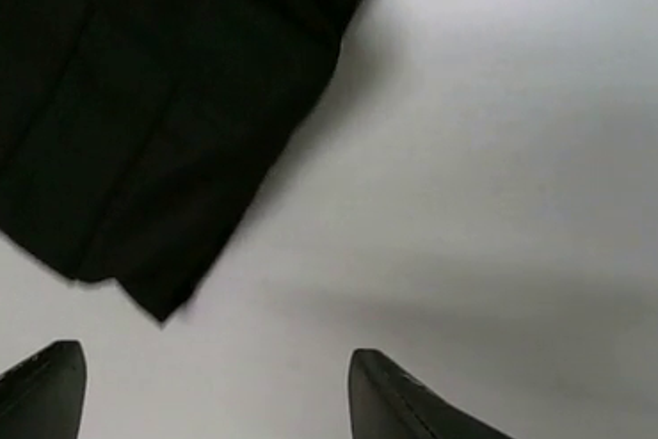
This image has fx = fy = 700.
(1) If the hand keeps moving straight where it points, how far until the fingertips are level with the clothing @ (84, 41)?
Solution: 14.1 cm
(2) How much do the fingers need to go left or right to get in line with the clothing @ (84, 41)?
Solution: 5.1 cm to the left
